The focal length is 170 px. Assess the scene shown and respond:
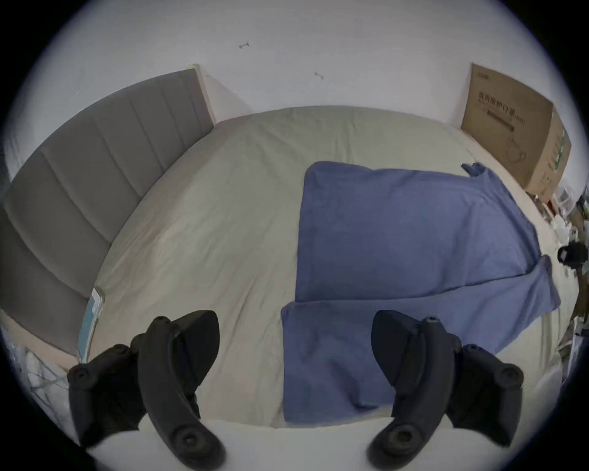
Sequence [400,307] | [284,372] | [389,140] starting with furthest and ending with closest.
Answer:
[389,140], [400,307], [284,372]

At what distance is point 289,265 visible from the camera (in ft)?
0.700

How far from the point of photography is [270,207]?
279 mm

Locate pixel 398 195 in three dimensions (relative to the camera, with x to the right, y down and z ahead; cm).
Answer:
(18.2, -7.1, 26.8)

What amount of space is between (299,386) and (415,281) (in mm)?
178

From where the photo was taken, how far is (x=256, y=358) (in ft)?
0.493

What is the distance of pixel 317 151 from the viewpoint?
0.380m

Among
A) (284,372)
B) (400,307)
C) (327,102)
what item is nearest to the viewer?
(284,372)

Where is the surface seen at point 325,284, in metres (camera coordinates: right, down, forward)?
(0.035, 0.055, 0.194)

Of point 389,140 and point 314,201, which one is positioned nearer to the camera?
point 314,201

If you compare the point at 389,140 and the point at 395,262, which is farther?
the point at 389,140

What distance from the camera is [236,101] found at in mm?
712

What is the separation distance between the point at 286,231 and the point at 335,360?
0.173 meters

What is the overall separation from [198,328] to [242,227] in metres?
0.202

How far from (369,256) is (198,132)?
33.24 inches

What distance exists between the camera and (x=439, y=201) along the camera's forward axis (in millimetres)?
254

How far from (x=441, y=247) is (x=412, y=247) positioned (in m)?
0.056

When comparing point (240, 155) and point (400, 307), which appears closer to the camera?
point (400, 307)

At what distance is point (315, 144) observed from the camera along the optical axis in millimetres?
405

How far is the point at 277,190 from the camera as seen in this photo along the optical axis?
302 mm

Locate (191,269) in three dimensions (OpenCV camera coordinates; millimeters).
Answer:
(-150, 48, 223)

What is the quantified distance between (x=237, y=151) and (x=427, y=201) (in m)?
0.473

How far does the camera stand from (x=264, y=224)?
25.8cm
